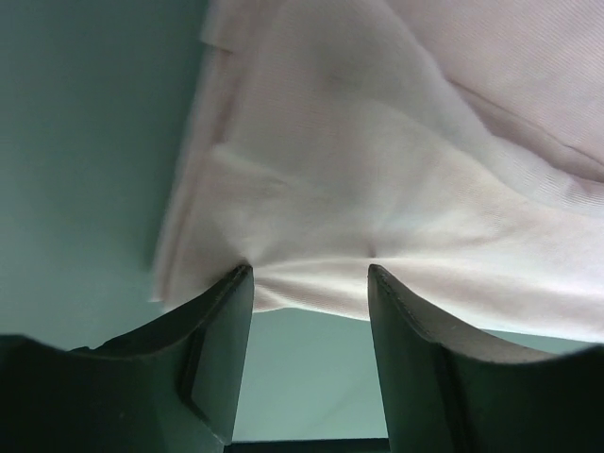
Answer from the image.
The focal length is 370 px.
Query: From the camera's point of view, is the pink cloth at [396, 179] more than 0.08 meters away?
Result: Yes.
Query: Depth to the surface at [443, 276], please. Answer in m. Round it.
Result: Depth: 0.18 meters.
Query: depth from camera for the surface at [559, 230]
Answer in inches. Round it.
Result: About 7 inches.
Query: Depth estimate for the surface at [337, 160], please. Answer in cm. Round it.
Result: About 12 centimeters from the camera.
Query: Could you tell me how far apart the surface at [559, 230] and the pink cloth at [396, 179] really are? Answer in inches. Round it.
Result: About 4 inches.
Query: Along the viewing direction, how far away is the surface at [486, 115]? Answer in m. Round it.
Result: Approximately 0.12 meters.
